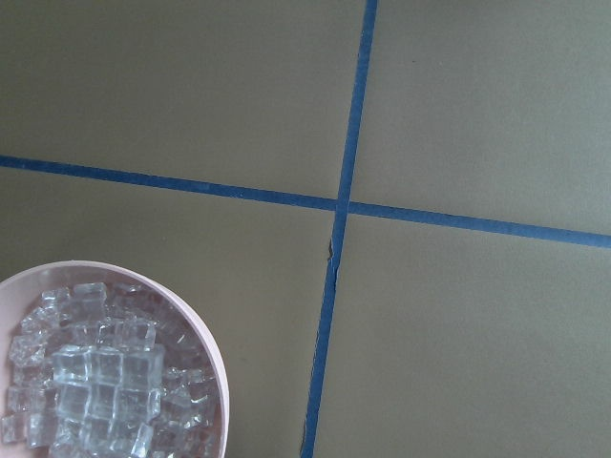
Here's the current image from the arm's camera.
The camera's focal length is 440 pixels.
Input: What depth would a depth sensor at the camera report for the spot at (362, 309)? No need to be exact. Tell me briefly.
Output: The camera depth at the spot at (362, 309) is 37 centimeters.
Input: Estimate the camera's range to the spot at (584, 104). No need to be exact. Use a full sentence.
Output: The spot at (584, 104) has a depth from the camera of 37 centimeters.
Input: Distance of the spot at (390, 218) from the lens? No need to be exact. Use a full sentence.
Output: The distance from the camera to the spot at (390, 218) is 37 centimeters.
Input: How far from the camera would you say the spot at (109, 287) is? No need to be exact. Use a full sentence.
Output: From the viewpoint of this photo, the spot at (109, 287) is 33 centimeters away.
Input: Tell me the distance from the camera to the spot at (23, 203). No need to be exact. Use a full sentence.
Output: The estimated depth of the spot at (23, 203) from the camera is 40 centimeters.
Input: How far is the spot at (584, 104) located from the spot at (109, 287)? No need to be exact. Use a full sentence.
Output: As the crow flies, the spot at (584, 104) to the spot at (109, 287) is 41 centimeters.
